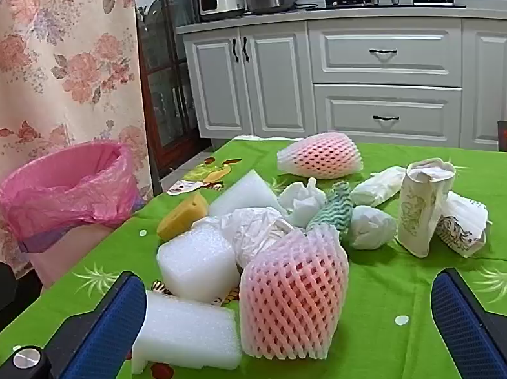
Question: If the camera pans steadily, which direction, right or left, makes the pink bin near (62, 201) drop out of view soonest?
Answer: right

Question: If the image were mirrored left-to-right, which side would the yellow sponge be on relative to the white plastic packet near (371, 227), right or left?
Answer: right

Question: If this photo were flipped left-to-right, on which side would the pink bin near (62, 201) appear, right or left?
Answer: right

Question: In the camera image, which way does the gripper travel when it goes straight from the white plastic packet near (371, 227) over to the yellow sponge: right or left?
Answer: left

